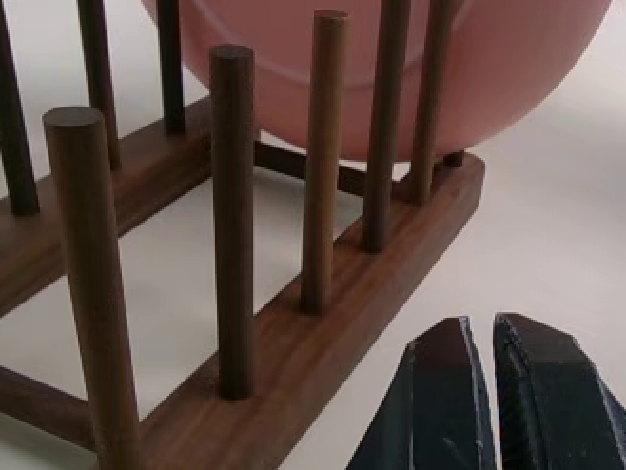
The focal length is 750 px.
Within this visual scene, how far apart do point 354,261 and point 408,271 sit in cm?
1.9

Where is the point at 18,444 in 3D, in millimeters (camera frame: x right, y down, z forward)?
(-70, 50, 187)

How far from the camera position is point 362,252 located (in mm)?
232

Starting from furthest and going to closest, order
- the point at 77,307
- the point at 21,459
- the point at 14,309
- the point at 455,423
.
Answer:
the point at 14,309
the point at 21,459
the point at 77,307
the point at 455,423

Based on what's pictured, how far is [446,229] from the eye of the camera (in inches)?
10.39

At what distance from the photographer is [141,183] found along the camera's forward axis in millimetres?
273

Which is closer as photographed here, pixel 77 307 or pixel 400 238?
pixel 77 307

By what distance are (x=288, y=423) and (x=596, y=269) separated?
145 millimetres

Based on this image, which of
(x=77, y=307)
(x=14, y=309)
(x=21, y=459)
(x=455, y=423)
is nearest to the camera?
(x=455, y=423)

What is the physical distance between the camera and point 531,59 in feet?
0.785

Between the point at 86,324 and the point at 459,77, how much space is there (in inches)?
6.26

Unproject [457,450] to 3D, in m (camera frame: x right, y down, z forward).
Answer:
(0.014, 0.020, 0.069)

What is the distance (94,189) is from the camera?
4.59 inches

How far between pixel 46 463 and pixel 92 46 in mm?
135

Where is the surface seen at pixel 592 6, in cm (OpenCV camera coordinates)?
(8.8, -7.3, 23.2)

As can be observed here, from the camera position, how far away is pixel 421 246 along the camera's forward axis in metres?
0.241

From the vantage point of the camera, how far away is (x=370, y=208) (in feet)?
0.744

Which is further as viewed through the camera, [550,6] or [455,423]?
[550,6]

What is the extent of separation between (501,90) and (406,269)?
0.228ft

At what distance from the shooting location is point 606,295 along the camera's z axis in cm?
25.4

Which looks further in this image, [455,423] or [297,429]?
[297,429]

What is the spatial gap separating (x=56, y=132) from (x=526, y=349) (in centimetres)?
7.2

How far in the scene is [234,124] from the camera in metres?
0.145
